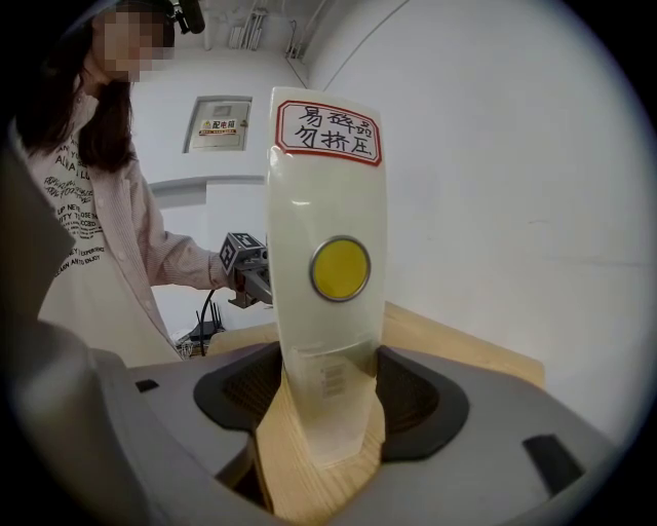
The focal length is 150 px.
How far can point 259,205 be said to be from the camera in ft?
3.43

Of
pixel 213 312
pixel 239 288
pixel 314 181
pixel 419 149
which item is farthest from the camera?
pixel 213 312

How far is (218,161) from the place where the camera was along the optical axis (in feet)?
2.75

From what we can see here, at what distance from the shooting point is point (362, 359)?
79mm

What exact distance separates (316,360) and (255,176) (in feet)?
4.10

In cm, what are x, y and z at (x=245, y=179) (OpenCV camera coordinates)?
(-61.1, -62.7, 97.1)

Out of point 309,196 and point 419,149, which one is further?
point 419,149

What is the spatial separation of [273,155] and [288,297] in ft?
0.20

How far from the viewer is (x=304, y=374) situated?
0.07 meters

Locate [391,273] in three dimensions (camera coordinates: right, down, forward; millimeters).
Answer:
(242, 34, 582)

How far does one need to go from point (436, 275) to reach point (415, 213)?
0.21m

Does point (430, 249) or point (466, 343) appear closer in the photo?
point (466, 343)

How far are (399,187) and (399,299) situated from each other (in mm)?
411

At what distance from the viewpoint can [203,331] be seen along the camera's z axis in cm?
83.4

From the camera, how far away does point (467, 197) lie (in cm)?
30.3

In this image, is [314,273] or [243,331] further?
[243,331]

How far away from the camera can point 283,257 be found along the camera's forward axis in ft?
0.21

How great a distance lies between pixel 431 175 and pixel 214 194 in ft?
4.12

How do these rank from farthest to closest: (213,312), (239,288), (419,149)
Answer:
1. (213,312)
2. (419,149)
3. (239,288)

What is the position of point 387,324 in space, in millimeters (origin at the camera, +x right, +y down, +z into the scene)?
(185, 189, 462)

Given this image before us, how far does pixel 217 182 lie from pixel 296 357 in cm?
130.1

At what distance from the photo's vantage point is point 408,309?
20.71 inches

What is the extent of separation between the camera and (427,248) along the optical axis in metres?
0.43
